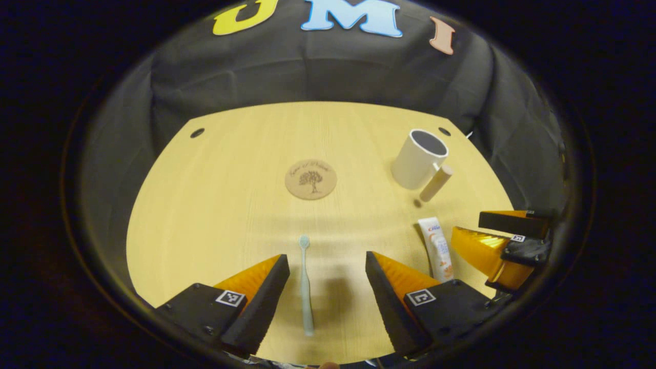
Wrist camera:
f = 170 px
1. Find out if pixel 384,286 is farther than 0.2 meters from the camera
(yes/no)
no
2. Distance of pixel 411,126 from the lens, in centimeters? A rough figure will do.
48 centimeters
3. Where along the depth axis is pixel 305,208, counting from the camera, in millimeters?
259 millimeters
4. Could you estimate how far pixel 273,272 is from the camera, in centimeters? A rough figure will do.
11 centimeters
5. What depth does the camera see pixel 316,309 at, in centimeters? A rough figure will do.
16 centimeters
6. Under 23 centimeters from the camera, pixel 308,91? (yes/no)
no
